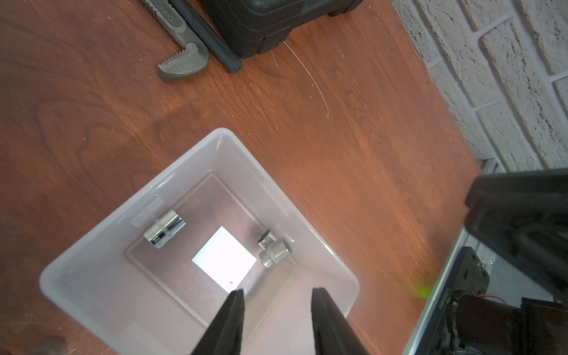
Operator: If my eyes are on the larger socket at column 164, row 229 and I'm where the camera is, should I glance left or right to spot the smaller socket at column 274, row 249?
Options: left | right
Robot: right
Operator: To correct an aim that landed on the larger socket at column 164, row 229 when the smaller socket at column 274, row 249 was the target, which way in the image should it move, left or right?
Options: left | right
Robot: right
